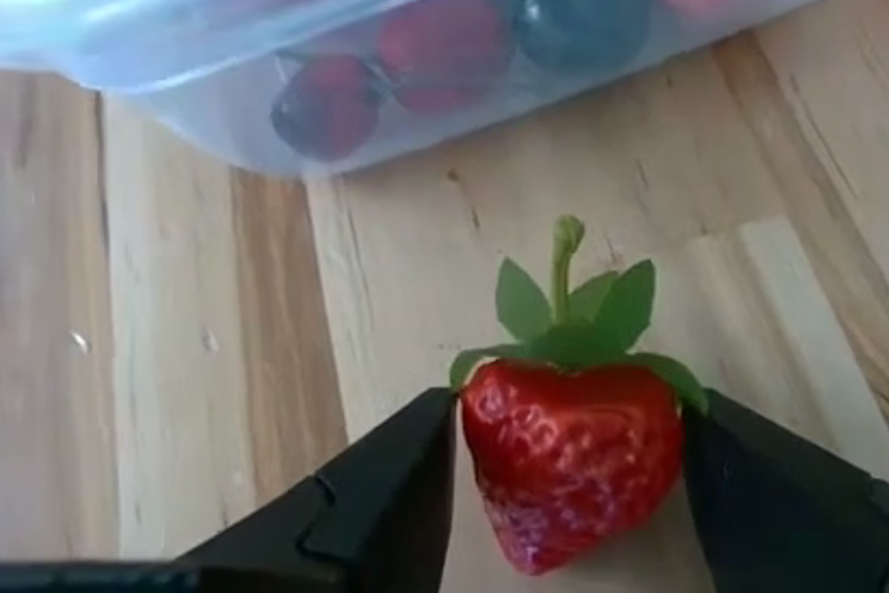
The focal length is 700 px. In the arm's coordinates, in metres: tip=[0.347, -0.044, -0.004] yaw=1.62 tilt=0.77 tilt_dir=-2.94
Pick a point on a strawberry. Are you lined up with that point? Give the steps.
Strawberry: at (569, 455)
Spot straight below the gripper: (583, 426)
Error right in the picture ≈ 0.000 m
Error up in the picture ≈ -0.007 m
Picture right, in the arm's axes = (cos(yaw), sin(yaw)) = (cos(1.62), sin(1.62)) = (-0.049, 0.999)
Picture up, in the arm's axes = (-sin(yaw), cos(yaw)) = (-0.999, -0.049)
Move = error right × picture right + error up × picture up = 0.000 × (-0.049, 0.999) + (-0.007) × (-0.999, -0.049) = (0.007, 0.000) m
Goal = tip + move = (0.347, -0.044) + (0.007, 0.000) = (0.354, -0.044) m
Distance to move = √(0.007² + 0.000²) = 0.007 m
Lined up (within 0.02 m)? 0.007 < 0.02, so yes
